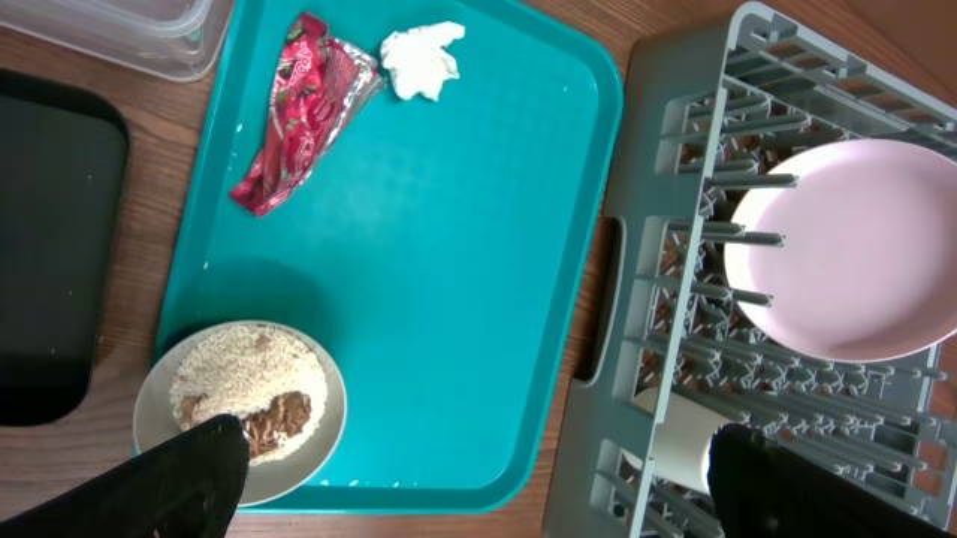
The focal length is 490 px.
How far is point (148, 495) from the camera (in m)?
0.068
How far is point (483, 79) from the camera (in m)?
0.385
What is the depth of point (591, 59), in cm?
41.5
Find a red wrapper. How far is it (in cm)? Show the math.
Location: (326, 81)
Edges: (233, 199), (347, 41)
Apparent size = √((347 − 233)² + (199 − 41)²) = 195 px
True size ≈ 12.8 cm
Distance = focal length × true size ÷ apparent size = 490 × 12.8 ÷ 195 = 32.2 cm
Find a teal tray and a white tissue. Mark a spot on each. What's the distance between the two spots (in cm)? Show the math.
Teal tray: at (413, 260), depth ≈ 37.9 cm
White tissue: at (420, 65), depth ≈ 33.8 cm
Gap in the image plane ≈ 13.6 cm
Depth gap = 37.9 − 33.8 = 4.1 cm
Distance = √(gap in the image plane² + depth gap²) = √(13.6² + 4.1²) = 14.2 cm
